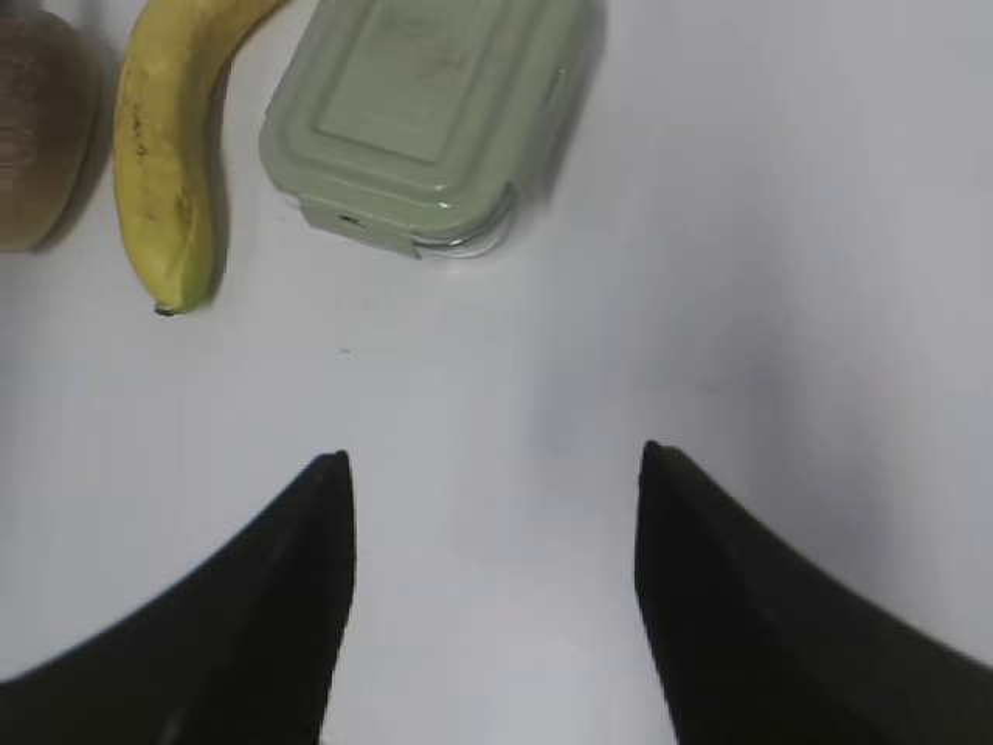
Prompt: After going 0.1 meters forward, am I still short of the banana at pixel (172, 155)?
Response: Yes

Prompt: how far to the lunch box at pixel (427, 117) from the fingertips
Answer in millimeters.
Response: The lunch box at pixel (427, 117) is 195 millimeters away.

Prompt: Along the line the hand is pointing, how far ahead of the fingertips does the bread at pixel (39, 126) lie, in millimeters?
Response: 239 millimeters.

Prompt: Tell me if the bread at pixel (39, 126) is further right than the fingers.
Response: No

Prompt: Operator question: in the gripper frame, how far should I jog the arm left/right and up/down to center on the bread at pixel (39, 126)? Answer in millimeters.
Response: To line the gripper up with the bread at pixel (39, 126) in its own frame, it should move 187 millimeters left and 23 millimeters up.

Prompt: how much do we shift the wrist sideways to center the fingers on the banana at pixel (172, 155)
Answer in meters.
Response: Just about 0.132 meters left.

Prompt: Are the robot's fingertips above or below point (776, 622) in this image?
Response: In the image, the robot's fingertips are above point (776, 622).

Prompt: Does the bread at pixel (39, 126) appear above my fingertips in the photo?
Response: Yes.

